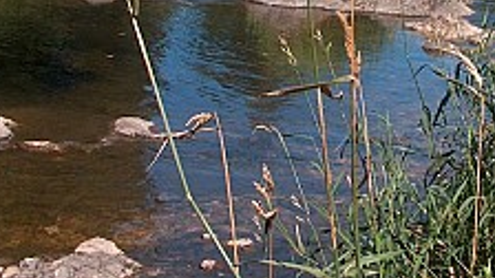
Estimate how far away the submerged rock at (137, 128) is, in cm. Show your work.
Endpoints: (112, 130), (161, 133)
Real span: about 33.4 cm
Span in the image = sqrt((161 - 112)^2 + (133 - 130)^2) = 49 px
Focal length: about 1120 px
Distance = focal length * real span / span in the image = 1120 * 33.4 / 49 = 763.4 cm
